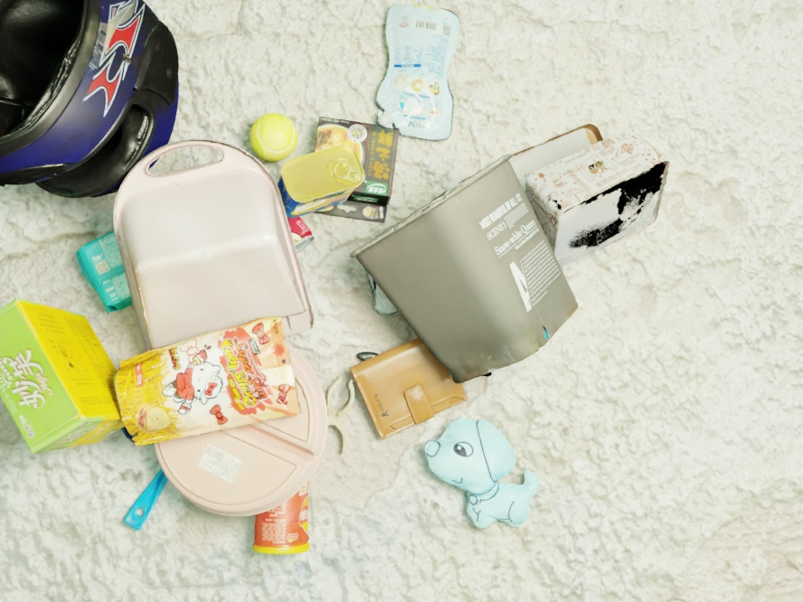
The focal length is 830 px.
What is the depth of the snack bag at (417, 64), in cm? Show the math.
Endpoints: (421, 5), (409, 137)
Physical span: about 18.8 cm
Apparent span = sqrt((421 - 409)^2 + (137 - 5)^2) = 133 px
Depth = focal length * physical span / apparent span = 830 * 18.8 / 133 = 117.3 cm
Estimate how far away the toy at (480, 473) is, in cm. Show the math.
Endpoints: (446, 427), (523, 523)
Physical span: about 16.3 cm
Apparent span = sqrt((523 - 446)^2 + (523 - 427)^2) = 123 px
Depth = focal length * physical span / apparent span = 830 * 16.3 / 123 = 110.0 cm
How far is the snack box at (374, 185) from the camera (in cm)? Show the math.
Endpoints: (360, 122), (347, 218)
Physical span: about 13.4 cm
Apparent span = sqrt((360 - 347)^2 + (218 - 122)^2) = 97 px
Depth = focal length * physical span / apparent span = 830 * 13.4 / 97 = 114.7 cm
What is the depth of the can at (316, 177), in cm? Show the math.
Endpoints: (280, 192), (363, 169)
Physical span: about 10.9 cm
Apparent span = sqrt((363 - 280)^2 + (192 - 169)^2) = 86 px
Depth = focal length * physical span / apparent span = 830 * 10.9 / 86 = 105.2 cm
